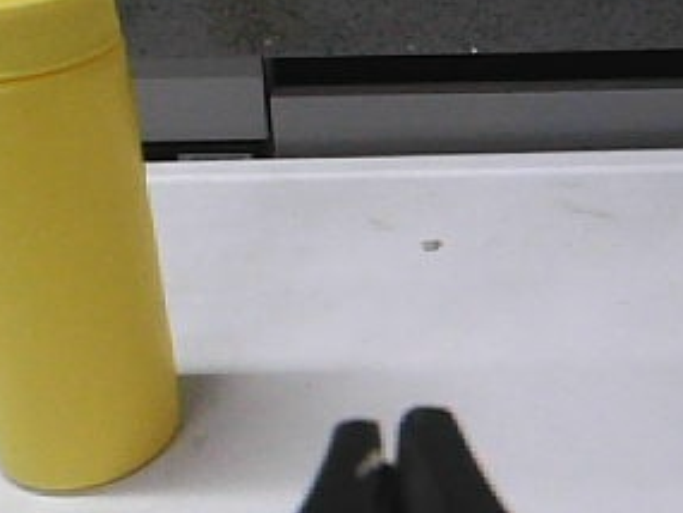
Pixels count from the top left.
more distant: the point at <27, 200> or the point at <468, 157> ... The point at <468, 157>.
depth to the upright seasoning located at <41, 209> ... 13.3 inches.
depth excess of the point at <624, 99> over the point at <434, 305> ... 4.3 inches.
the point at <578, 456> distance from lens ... 15.4 inches.
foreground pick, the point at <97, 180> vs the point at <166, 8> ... The point at <97, 180>.
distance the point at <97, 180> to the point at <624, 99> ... 13.1 inches.
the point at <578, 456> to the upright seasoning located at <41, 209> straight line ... 7.4 inches.
